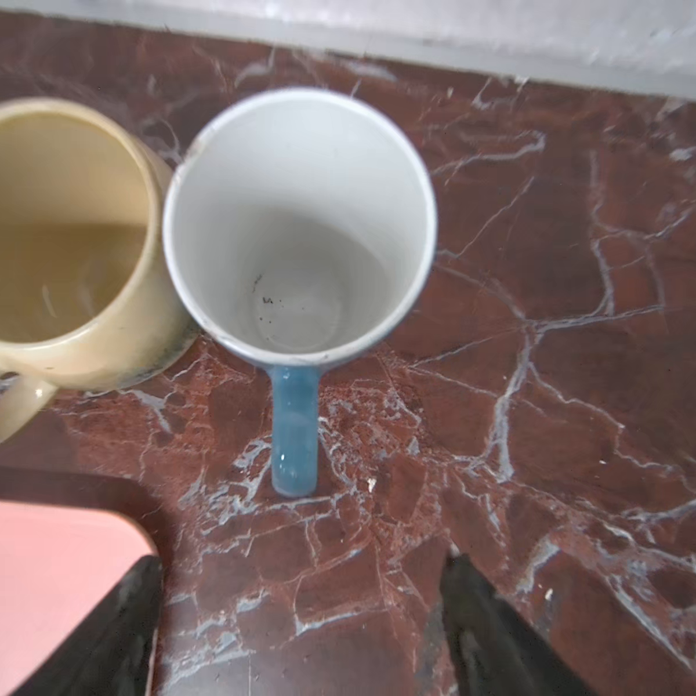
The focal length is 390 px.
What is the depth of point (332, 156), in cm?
13.6
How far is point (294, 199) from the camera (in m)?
0.158
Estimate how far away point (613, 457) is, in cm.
20.9
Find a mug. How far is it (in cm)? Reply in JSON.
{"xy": [301, 204], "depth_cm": 16.1}
